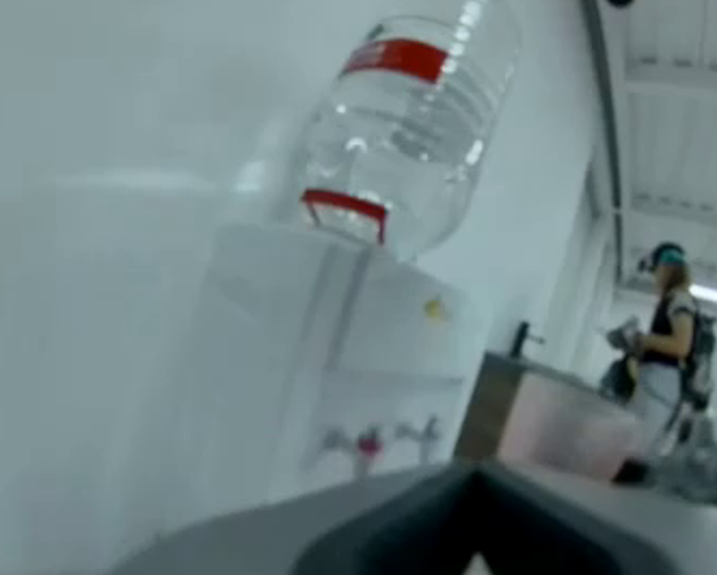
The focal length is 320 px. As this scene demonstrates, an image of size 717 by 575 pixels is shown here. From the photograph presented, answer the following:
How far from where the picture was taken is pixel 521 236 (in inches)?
48.57

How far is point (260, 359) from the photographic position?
0.280 meters

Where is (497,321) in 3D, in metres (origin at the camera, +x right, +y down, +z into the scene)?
(0.559, 0.138, 1.239)

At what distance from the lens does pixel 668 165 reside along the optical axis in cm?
191.8

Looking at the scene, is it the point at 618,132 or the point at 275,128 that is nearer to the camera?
the point at 275,128

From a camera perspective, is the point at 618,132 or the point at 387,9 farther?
the point at 618,132

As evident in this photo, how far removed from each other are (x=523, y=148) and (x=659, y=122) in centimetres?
182.2

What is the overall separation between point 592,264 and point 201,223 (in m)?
3.471

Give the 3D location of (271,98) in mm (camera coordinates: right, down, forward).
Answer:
(-153, -297, 505)

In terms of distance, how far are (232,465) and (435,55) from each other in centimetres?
48.9

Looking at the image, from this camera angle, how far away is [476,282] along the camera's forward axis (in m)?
1.050

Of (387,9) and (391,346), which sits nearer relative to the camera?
(391,346)

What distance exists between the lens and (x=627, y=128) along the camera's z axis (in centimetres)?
171.4

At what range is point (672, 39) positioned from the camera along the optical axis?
1048 millimetres

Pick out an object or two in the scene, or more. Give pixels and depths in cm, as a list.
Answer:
- dispenser (288, 329): 25.8 cm

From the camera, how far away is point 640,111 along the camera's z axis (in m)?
1.658

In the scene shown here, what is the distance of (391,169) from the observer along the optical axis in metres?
0.352

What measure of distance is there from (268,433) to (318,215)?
0.238m
